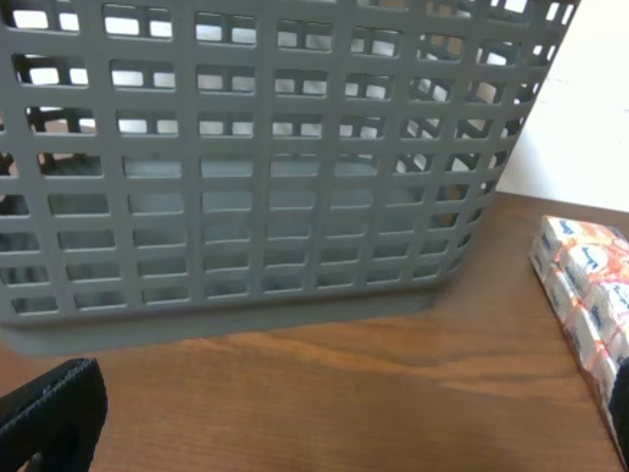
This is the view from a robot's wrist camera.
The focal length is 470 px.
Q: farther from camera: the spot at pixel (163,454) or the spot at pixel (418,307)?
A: the spot at pixel (418,307)
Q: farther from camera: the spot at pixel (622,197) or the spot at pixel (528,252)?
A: the spot at pixel (622,197)
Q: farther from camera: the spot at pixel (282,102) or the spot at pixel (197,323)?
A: the spot at pixel (197,323)
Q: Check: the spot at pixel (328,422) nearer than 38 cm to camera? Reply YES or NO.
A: YES
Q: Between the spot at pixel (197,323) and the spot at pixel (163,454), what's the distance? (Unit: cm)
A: around 8.7 cm
